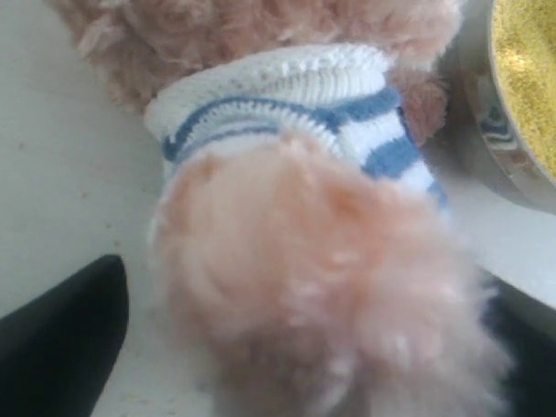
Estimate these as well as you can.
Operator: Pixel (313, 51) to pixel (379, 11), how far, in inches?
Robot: Roughly 0.9 inches in a straight line.
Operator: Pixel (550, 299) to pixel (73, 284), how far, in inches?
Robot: Roughly 10.4 inches in a straight line.
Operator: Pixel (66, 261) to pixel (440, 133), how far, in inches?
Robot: Roughly 7.8 inches in a straight line.
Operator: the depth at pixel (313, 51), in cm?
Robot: 11.2 centimeters from the camera.
